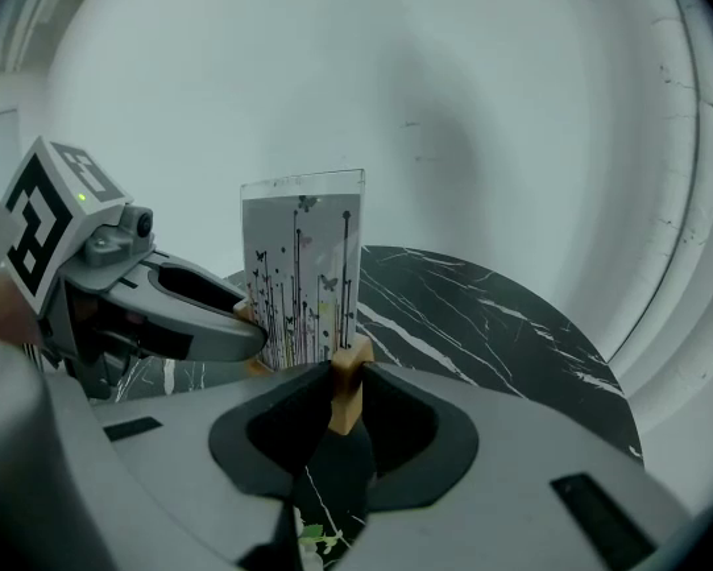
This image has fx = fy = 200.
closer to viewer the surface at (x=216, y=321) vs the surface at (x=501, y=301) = the surface at (x=216, y=321)
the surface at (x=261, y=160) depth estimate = 16.6 in
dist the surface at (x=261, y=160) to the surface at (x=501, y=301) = 23.8 in
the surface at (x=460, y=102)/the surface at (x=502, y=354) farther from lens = the surface at (x=460, y=102)
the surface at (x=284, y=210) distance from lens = 4.1 in
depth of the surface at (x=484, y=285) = 12.7 in
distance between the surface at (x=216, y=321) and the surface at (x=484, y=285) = 15.0 in
